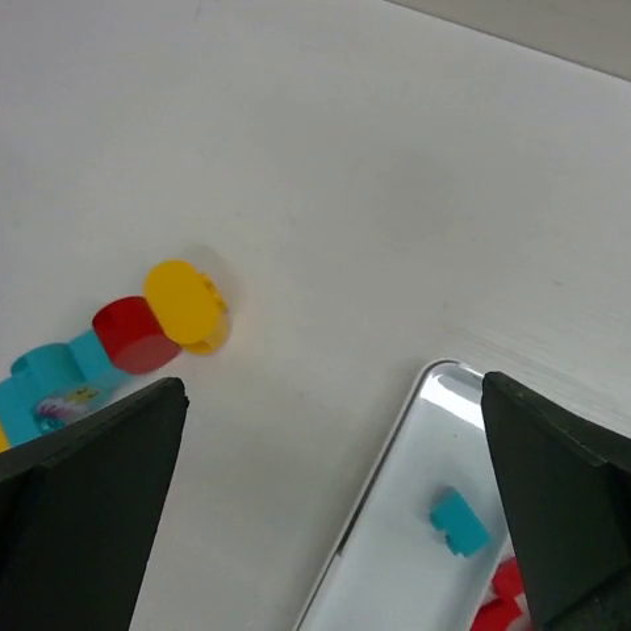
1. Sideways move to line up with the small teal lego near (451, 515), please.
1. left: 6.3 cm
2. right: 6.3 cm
2
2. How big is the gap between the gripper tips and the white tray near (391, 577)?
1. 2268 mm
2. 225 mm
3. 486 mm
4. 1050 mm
2
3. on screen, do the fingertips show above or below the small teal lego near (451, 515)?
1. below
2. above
2
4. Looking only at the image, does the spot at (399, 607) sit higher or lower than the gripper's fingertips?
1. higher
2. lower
2
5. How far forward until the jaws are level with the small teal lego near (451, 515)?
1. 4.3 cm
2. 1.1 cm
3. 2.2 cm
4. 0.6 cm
3
